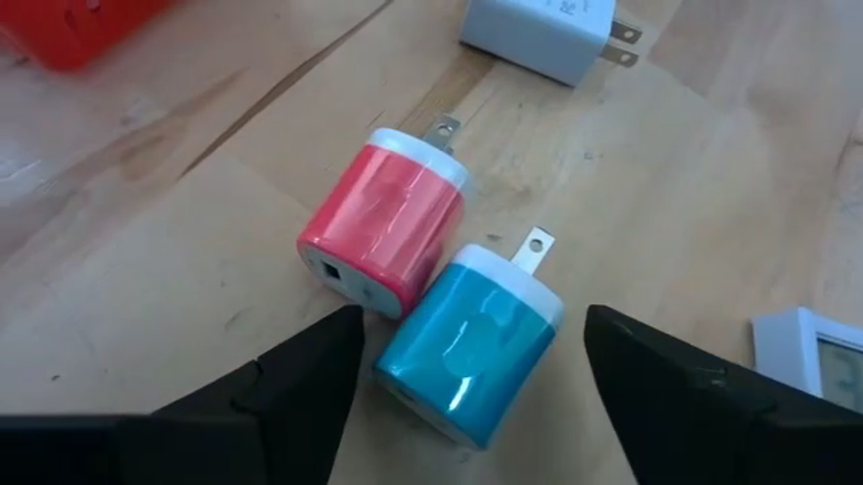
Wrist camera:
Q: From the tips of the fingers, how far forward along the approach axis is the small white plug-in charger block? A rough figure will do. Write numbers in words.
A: Six centimetres.
